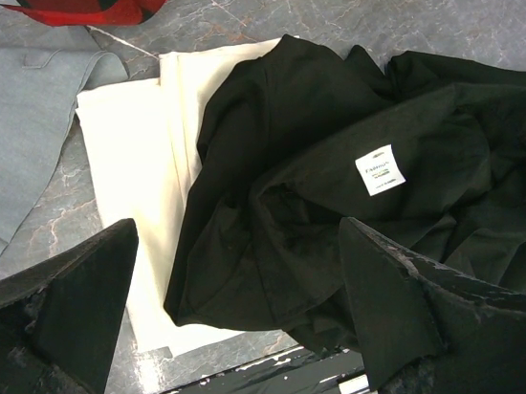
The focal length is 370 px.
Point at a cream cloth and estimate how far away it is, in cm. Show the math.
Location: (136, 180)
Endpoints: (142, 352), (180, 52)
Size in pixels = sqrt((180 - 142)^2 + (352 - 52)^2) = 302 px
Real size: about 25.6 cm
Distance = focal length * real size / size in pixels = 370 * 25.6 / 302 = 31.4 cm
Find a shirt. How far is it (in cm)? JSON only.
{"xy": [332, 198], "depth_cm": 28.7}
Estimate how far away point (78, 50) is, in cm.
32.3
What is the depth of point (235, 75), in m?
0.290
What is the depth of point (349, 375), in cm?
35.6
